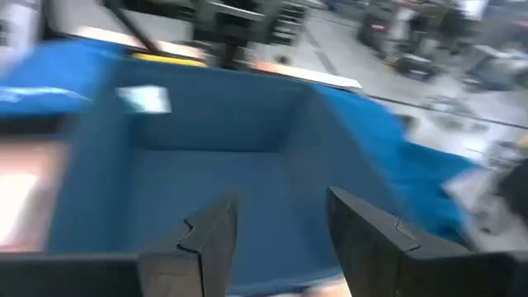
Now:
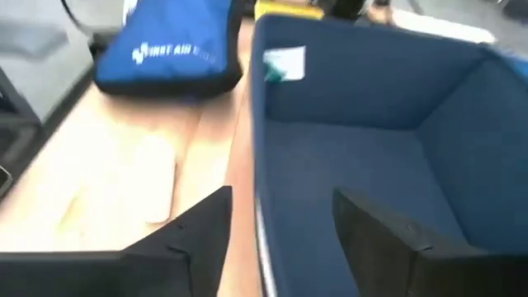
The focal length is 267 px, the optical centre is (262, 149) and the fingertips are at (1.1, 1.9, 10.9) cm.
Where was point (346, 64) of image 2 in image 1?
[203, 99]
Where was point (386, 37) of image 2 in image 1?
[231, 77]
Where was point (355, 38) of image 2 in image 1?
[206, 78]
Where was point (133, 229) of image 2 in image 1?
out of view
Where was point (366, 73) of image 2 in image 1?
[223, 105]
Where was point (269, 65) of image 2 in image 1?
[124, 100]
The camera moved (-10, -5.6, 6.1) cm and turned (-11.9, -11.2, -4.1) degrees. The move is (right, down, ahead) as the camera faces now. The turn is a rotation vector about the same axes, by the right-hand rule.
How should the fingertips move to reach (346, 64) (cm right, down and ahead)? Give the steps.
Match in image 1: (203, 99)
Lens distortion: small
With the camera's turn undone = (203, 99) rotated by (11.9, 11.2, 4.1) degrees = (260, 38)
Shift in x = 260 − 346 = -86 px
Pixels from centre = 260 − 262 = -2 px
Depth = (focal length × move right − pixels from centre × move ahead) ÷ shift = (267 × (-10) − (-2) × 6.1) ÷ (-86) = (-2670 − (-12.2)) ÷ (-86) = -2657.8 ÷ (-86) = 30.9 cm
Right of the camera = (x − centre x) × depth ÷ focal length = (346 − 262) × 30.9 ÷ 267 = 9.7 cm
Down from the camera = (y − centre y) × depth ÷ focal length = (64 − 149) × 30.9 ÷ 267 = -9.8 cm
Offset = (right, down, depth) − fingertips = (9.7, -9.8, 30.9) − (1.1, 1.9, 10.9) = (8.6, -11.7, 20.0) cm
Between the fingers? no
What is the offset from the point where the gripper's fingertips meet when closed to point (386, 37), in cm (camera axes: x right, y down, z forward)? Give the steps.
Match in image 1: (231, 77)
Lens distortion: small
With the camera's turn undone = (231, 77) rotated by (11.9, 11.2, 4.1) degrees = (291, 13)
Shift in x = 291 − 386 = -95 px
Pixels from centre = 291 − 262 = 29 px
Depth = (focal length × move right − pixels from centre × move ahead) ÷ shift = (267 × (-10) − 29 × 6.1) ÷ (-95) = (-2670 − 176.9) ÷ (-95) = -2846.9 ÷ (-95) = 30.0 cm
Right of the camera ≈ 14.1 cm
Down from the camera ≈ -12.8 cm
Offset = (right, down, depth) − fingertips = (14.1, -12.8, 30.0) − (1.1, 1.9, 10.9) = (13.0, -14.7, 19.1) cm
Between the fingers? no
